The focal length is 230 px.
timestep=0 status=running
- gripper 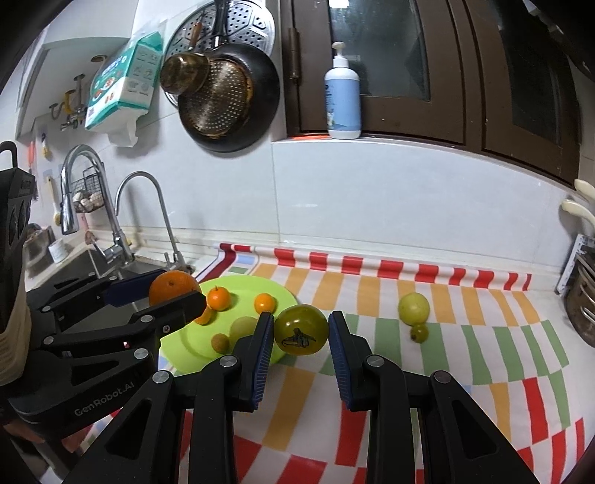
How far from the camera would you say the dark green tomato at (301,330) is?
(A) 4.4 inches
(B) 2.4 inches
A
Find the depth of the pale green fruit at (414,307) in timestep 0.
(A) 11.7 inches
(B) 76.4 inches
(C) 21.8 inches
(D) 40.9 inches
A
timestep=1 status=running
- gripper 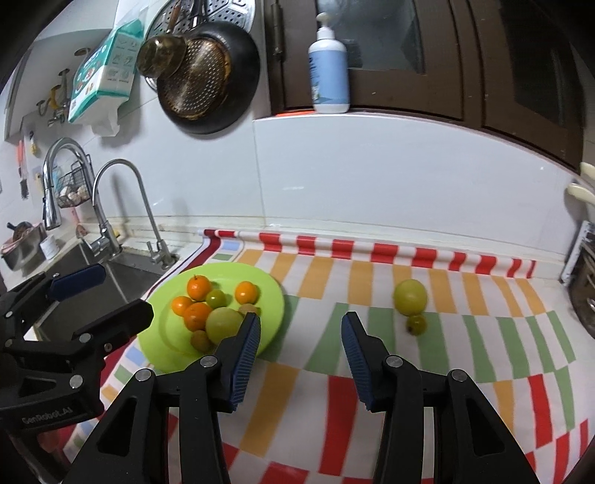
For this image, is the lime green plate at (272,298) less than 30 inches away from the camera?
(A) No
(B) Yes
B
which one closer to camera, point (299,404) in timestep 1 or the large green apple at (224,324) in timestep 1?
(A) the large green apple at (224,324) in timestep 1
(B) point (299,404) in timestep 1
B
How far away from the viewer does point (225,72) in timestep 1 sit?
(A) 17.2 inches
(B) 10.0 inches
B
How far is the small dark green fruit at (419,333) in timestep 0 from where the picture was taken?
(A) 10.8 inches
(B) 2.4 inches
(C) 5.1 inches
A
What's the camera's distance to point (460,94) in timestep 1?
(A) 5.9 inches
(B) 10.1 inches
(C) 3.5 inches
B
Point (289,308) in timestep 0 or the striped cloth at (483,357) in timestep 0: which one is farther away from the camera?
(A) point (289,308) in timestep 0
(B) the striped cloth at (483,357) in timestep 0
B
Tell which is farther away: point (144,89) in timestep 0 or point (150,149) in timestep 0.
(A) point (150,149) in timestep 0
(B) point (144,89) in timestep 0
A
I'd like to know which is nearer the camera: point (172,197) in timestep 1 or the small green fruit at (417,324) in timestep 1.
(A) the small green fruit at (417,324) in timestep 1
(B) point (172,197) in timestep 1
A
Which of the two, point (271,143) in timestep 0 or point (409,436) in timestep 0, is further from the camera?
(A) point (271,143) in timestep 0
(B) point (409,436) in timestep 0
A
